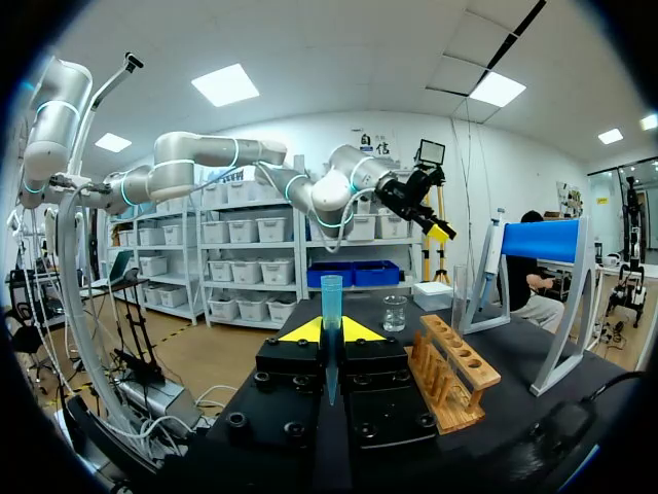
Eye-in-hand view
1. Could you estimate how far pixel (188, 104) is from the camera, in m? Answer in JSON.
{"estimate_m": 1.84}
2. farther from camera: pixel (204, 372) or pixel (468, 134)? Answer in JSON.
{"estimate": "pixel (468, 134)"}
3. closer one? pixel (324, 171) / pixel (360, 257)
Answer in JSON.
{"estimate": "pixel (324, 171)"}
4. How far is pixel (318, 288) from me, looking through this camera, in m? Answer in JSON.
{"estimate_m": 1.99}
